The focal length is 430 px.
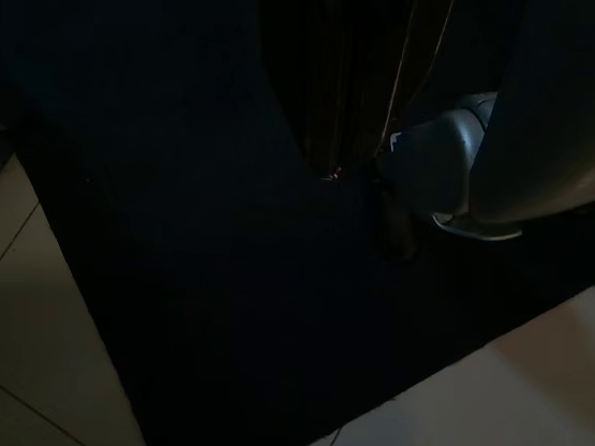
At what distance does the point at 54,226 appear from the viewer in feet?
2.304

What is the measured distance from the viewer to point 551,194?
0.769ft

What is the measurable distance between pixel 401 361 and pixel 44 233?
0.610 m

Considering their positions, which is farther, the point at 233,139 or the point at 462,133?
the point at 233,139

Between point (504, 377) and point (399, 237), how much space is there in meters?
0.252

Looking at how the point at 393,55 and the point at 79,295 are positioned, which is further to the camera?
the point at 79,295

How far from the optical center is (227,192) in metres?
0.680

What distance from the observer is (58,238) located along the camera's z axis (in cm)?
70.0

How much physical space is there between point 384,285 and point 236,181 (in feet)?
0.929

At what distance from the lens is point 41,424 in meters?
0.658

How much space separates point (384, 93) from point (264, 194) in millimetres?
606

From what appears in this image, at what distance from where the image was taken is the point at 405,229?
0.626 meters

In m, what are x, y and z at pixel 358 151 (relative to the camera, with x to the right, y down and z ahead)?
(0.013, -0.015, 0.087)

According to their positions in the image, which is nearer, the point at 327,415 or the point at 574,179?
the point at 574,179

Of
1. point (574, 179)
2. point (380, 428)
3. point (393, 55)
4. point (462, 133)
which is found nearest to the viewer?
point (393, 55)

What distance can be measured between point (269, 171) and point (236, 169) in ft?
0.179

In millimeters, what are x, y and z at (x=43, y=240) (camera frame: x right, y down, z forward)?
(-422, 29, 699)

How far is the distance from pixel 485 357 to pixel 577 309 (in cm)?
15.0

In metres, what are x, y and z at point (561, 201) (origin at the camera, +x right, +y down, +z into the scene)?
(0.150, -0.013, 0.238)

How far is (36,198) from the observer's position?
0.710 m

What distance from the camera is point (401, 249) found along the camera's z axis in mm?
632

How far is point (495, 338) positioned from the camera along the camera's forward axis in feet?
2.027

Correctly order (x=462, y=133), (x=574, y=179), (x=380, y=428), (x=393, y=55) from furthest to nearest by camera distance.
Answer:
1. (x=380, y=428)
2. (x=462, y=133)
3. (x=574, y=179)
4. (x=393, y=55)
